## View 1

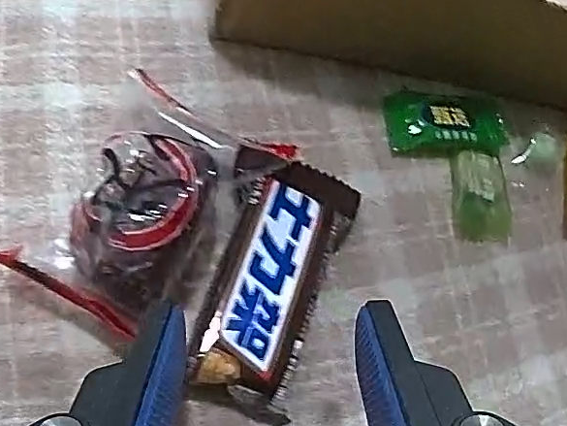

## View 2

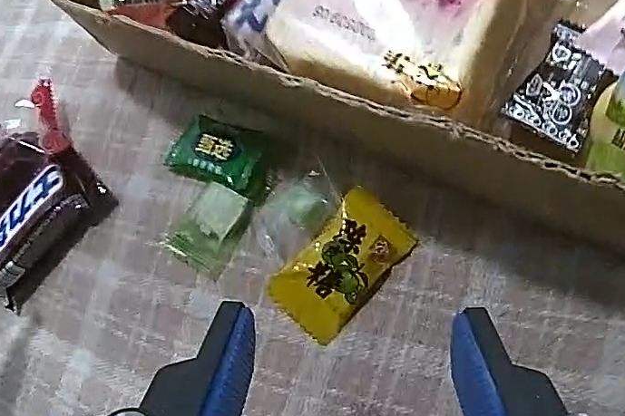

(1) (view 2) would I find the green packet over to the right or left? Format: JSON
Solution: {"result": "left"}
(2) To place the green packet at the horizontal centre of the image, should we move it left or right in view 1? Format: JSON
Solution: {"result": "left"}
